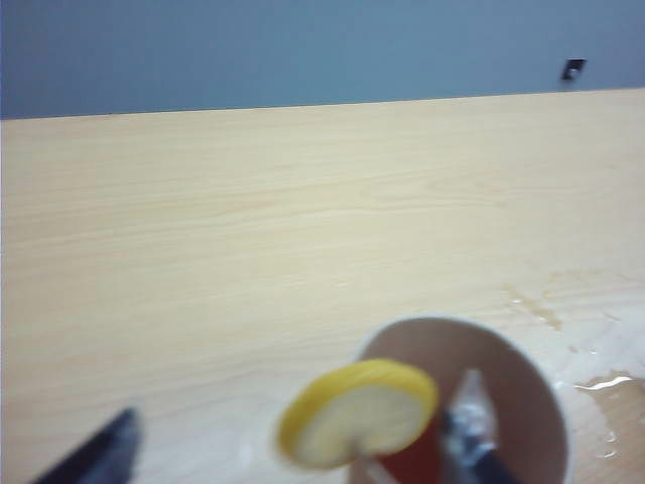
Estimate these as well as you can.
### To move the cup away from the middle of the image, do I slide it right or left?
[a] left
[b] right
[b]

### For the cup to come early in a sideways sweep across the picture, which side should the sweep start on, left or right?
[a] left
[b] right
[b]

